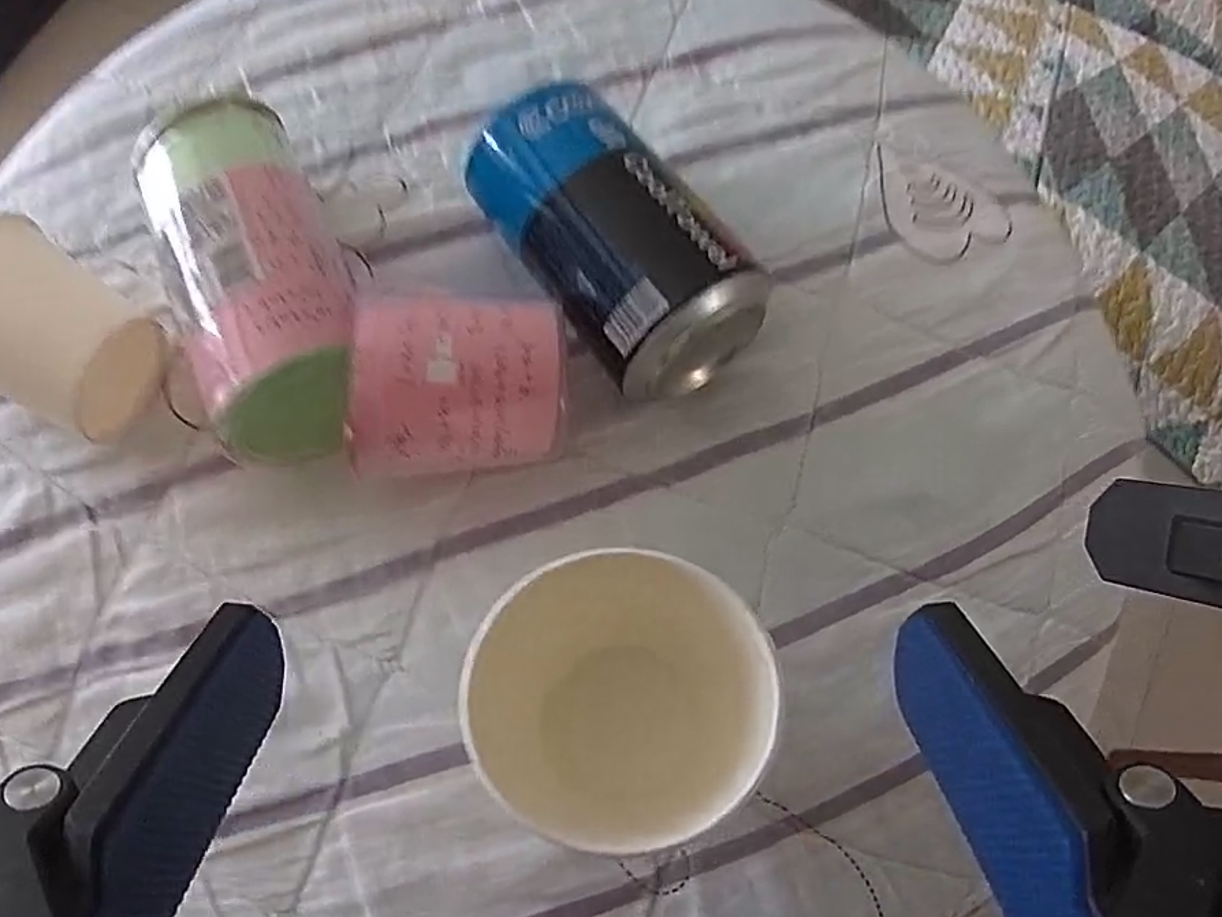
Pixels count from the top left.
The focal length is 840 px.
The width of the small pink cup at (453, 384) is 6.4 cm.
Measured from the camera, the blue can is 26.0 cm away.
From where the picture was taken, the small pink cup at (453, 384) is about 25.0 cm away.
